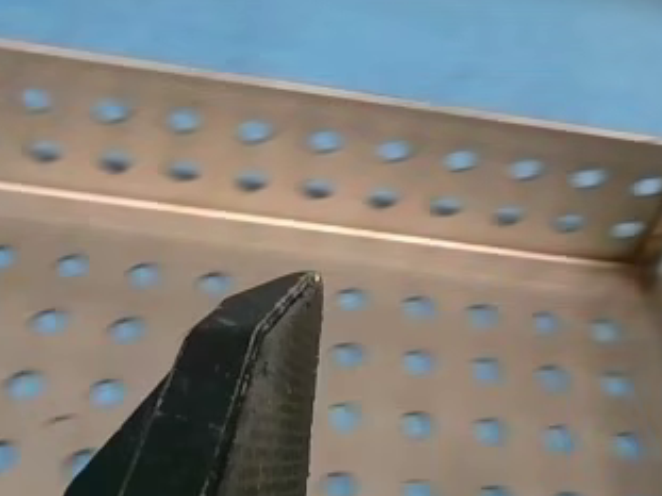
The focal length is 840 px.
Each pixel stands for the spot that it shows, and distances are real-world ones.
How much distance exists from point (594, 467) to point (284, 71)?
137 millimetres

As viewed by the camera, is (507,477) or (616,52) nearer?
(507,477)

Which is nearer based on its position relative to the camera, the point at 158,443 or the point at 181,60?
the point at 158,443

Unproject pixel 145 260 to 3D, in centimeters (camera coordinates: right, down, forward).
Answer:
(-4.0, 0.3, 18.9)

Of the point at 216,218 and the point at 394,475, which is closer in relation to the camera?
the point at 394,475

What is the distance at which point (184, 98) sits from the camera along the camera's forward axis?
188mm

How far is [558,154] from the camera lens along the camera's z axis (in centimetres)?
19.2

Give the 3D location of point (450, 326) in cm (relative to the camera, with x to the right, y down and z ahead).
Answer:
(2.7, 1.7, 18.5)

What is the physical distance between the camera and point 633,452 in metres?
0.17

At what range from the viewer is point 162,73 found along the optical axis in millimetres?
183

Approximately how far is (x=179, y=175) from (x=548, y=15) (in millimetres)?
148

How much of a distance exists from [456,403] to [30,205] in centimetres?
10.5

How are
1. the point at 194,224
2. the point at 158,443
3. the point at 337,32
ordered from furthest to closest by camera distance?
1. the point at 337,32
2. the point at 194,224
3. the point at 158,443

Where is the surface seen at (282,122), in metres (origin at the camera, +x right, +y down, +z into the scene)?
(-0.011, -0.028, 0.190)

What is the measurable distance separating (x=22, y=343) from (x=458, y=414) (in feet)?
0.29

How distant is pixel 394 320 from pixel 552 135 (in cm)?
5.6

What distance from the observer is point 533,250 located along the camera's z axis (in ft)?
0.67

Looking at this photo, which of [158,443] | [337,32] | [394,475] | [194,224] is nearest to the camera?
[158,443]

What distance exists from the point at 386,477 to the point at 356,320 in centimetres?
3.7

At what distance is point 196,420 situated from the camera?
0.07 meters

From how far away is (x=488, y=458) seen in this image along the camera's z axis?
0.536 feet

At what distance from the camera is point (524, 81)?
24.8cm

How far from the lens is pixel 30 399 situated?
0.538 feet
